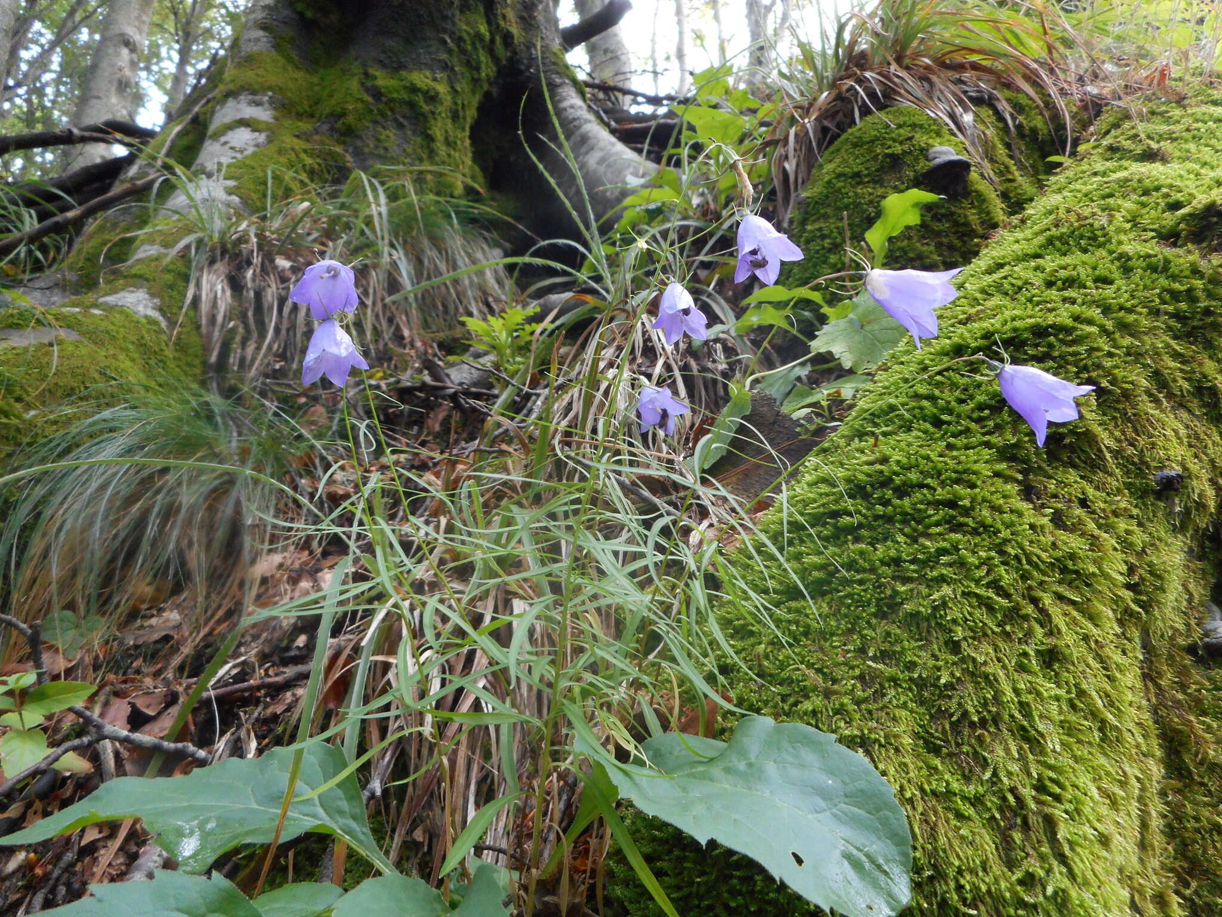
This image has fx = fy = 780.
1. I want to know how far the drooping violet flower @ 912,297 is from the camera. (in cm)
20.1
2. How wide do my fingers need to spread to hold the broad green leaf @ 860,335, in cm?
2.9
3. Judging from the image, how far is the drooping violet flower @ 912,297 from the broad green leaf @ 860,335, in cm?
5.0
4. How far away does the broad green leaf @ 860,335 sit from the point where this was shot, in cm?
25.2
